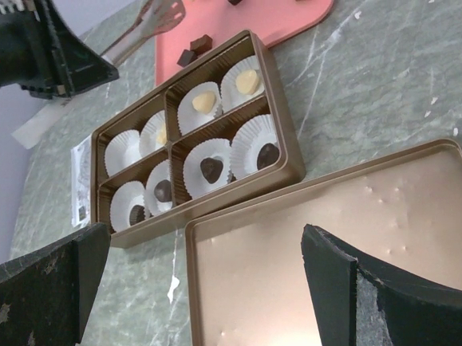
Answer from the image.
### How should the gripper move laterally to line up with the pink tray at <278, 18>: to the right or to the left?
Right

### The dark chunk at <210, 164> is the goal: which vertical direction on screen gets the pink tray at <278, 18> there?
Down

